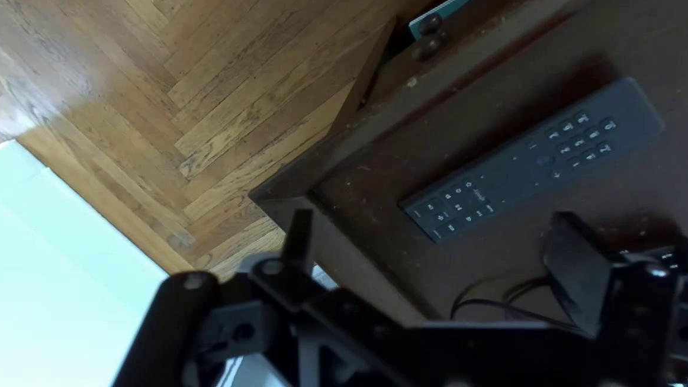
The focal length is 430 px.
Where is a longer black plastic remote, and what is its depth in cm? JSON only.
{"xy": [611, 121], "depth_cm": 27.0}
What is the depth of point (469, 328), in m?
0.096
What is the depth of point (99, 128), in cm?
124.5
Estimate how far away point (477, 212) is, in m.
0.325
